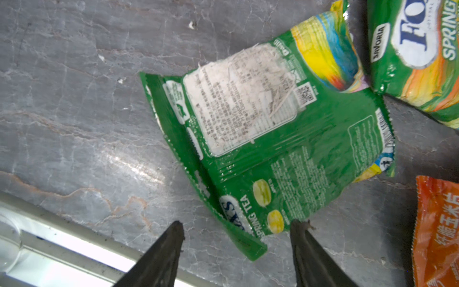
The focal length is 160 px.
(1) Sorting by position in the frame with the highest in the image listed first, which of the face-up green packet at (419,62) or the flipped green packet at (273,139) comes first?
Solution: the face-up green packet
(2) After swapping the positions of the flipped green packet at (273,139) and the face-up green packet at (419,62) in an editor, which side of the flipped green packet at (273,139) is the face-up green packet at (419,62) on, left or right?
Solution: left
(3) Would pulling the flipped green packet at (273,139) toward the face-up green packet at (419,62) mean dragging it to the right in the image?
Solution: yes
(4) A caption banner slides in from one edge of the photo. From which edge, bottom or top, must it come to cover the flipped green packet at (273,139) before the face-up green packet at (419,62)?
Solution: bottom
